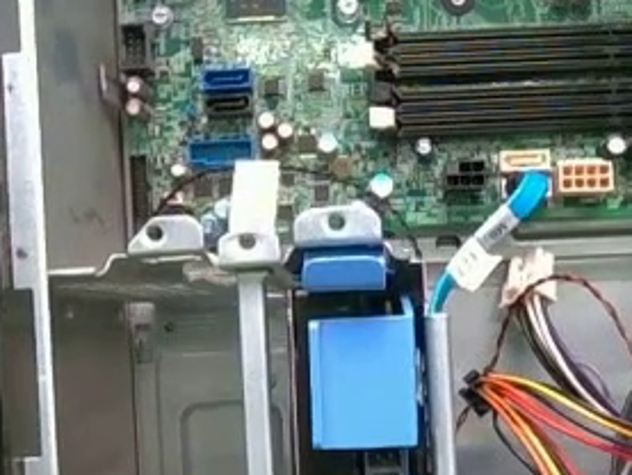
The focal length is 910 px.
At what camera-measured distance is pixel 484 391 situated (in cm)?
28.3

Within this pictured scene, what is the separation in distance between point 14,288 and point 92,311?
11.2 centimetres

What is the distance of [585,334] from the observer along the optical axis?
321mm

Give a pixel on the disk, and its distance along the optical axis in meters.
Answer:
(368, 387), 0.176 meters

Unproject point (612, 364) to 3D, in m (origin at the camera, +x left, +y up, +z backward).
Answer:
(-0.108, -0.046, -0.320)

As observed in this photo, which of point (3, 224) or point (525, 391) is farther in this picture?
point (525, 391)

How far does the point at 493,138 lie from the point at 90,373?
15.8 centimetres

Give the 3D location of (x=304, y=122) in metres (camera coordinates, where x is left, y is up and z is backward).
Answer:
(0.004, 0.040, -0.324)

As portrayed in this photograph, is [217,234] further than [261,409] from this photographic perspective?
Yes

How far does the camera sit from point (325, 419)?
0.18 metres

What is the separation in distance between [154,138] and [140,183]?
17 millimetres

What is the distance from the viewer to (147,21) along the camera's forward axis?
329 millimetres

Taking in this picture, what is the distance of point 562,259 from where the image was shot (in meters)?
0.32

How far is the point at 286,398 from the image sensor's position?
181 mm

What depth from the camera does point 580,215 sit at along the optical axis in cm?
31.9

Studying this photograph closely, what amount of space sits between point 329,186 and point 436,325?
141mm

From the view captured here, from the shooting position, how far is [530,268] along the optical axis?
31.6 cm

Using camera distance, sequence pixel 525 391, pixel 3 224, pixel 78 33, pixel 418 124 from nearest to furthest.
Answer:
pixel 3 224 < pixel 525 391 < pixel 78 33 < pixel 418 124
